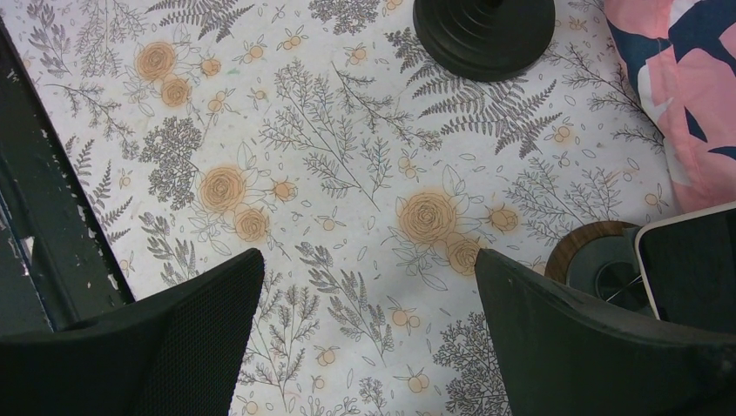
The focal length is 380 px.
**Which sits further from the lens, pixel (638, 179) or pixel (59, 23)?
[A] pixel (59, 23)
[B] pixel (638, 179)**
A

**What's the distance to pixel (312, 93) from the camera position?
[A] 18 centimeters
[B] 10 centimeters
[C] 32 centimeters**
C

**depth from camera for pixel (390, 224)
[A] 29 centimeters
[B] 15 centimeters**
A

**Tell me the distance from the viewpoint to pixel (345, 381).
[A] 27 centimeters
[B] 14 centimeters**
A

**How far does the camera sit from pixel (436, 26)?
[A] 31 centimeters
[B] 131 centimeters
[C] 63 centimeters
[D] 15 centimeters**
A

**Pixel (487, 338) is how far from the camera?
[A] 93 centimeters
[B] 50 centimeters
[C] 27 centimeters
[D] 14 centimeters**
C

